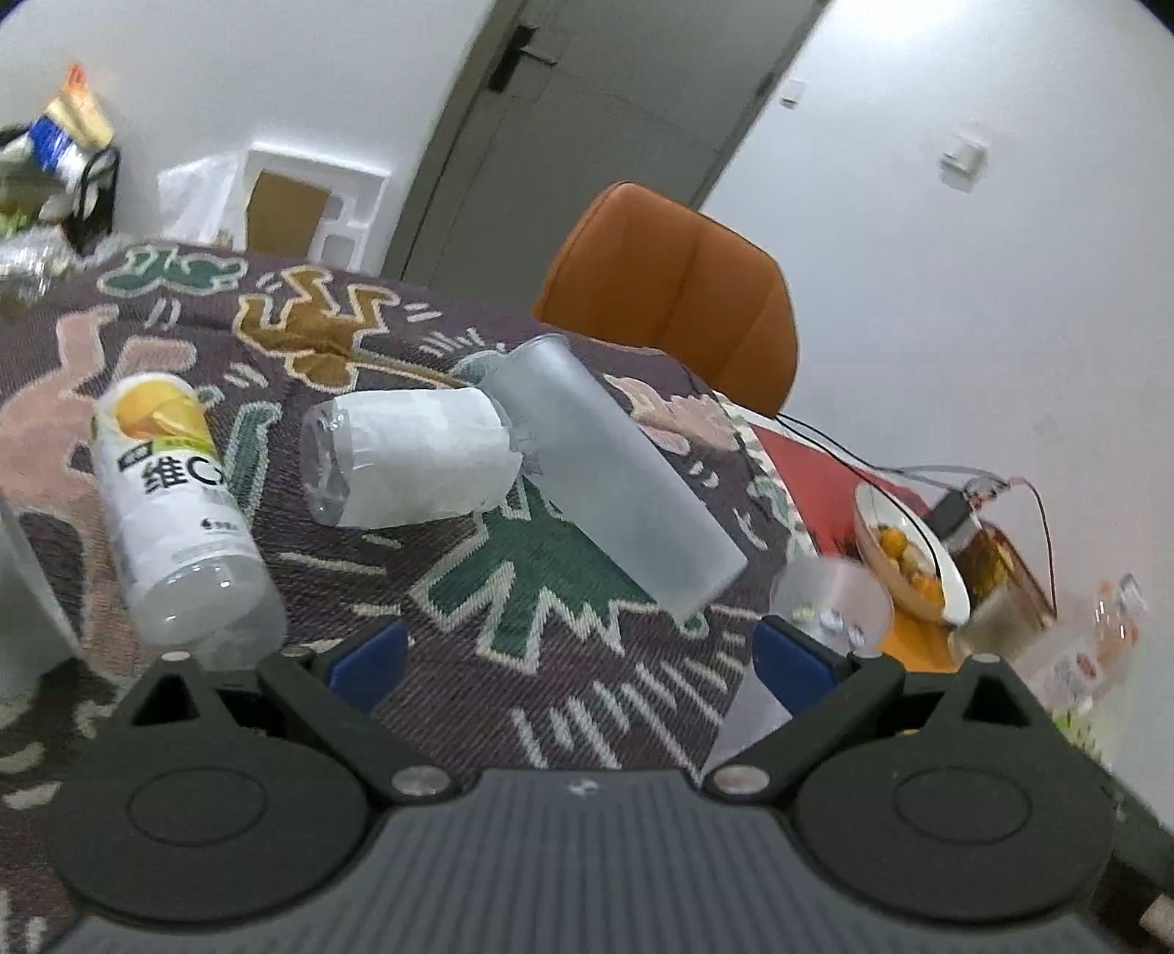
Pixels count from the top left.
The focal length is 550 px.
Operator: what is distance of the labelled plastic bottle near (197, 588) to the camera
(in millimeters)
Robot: Maybe 147 millimeters.
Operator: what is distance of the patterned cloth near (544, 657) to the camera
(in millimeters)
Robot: Maybe 259 millimeters.
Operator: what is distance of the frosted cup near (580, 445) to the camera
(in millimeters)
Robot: Maybe 308 millimeters.
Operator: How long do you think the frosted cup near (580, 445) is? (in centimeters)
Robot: I'd guess 18.1 centimeters.
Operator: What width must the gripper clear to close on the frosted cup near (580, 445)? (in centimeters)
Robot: Around 6.6 centimeters across.
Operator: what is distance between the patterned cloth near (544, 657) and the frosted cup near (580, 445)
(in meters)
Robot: Best guess: 0.119 meters.
